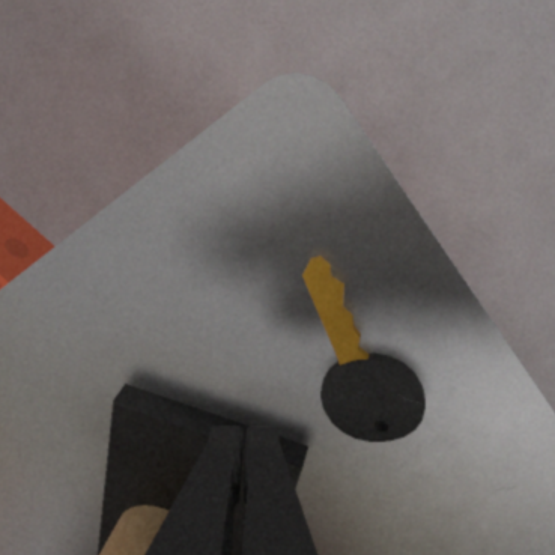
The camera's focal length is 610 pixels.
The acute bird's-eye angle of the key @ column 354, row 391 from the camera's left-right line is 76°.
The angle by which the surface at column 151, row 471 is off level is 0°.
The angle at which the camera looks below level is 59°.
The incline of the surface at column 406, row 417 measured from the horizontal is 0°.
